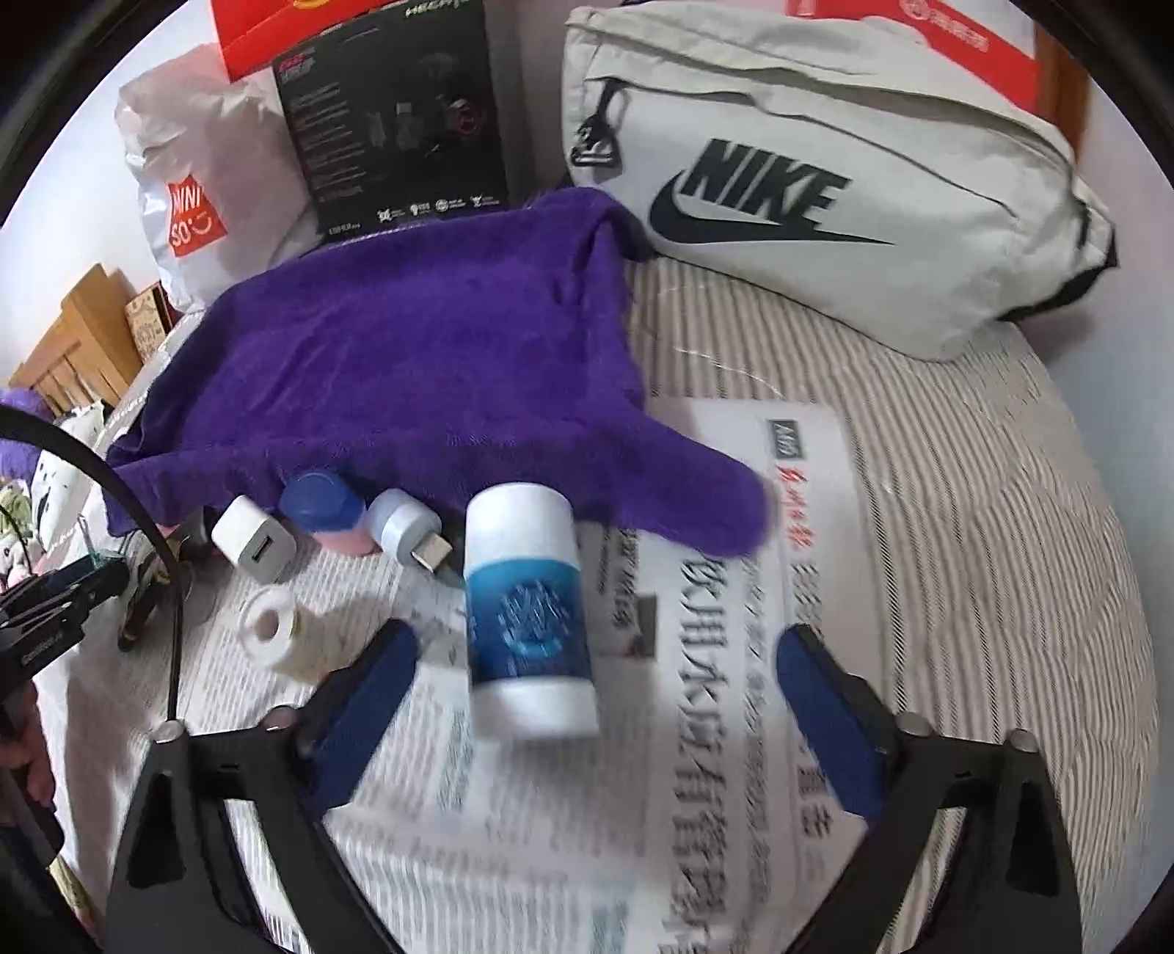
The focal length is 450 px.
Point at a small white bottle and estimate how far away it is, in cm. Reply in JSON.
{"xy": [532, 687], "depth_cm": 10.6}
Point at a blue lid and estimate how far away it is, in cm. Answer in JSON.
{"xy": [320, 501], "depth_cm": 14.3}
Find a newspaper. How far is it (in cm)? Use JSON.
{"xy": [695, 829], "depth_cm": 10.6}
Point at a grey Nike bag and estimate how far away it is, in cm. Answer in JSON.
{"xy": [829, 164], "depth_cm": 16.5}
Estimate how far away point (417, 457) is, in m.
0.150
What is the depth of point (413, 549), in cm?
15.3
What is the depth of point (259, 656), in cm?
11.4
